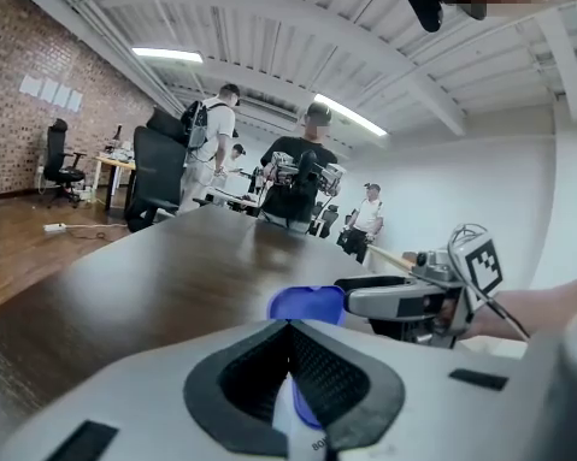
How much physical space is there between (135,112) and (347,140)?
5.07 meters

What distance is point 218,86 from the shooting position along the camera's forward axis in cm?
322.3

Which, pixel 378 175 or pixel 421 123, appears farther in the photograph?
pixel 378 175

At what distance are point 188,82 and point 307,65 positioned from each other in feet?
9.64

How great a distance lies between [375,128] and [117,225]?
146.12 inches

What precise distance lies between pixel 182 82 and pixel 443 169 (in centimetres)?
548.2

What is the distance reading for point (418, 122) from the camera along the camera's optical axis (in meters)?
2.39

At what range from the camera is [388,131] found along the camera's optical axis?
3115 millimetres

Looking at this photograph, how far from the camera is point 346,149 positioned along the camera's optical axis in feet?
14.72

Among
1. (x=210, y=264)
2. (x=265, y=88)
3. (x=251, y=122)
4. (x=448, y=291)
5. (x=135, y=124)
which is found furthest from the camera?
(x=251, y=122)

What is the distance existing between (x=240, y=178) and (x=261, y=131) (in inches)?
136.18

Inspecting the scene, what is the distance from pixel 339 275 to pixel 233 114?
1655mm

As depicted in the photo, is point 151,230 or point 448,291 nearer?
point 448,291

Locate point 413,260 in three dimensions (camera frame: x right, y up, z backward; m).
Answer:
(1.420, -0.343, -1.817)

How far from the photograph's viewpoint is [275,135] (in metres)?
4.78

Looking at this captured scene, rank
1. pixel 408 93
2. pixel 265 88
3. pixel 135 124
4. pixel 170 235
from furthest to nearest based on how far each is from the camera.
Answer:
pixel 135 124
pixel 265 88
pixel 408 93
pixel 170 235

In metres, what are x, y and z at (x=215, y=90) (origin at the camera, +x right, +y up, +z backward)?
(-1.715, 3.286, -3.458)

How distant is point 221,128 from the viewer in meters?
1.44

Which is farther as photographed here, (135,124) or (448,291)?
(135,124)

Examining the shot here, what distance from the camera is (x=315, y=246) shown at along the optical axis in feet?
2.85

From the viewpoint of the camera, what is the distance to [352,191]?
13.962 feet

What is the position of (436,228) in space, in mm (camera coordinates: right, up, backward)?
(2024, 31, -2089)

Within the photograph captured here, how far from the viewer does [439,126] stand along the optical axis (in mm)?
2131
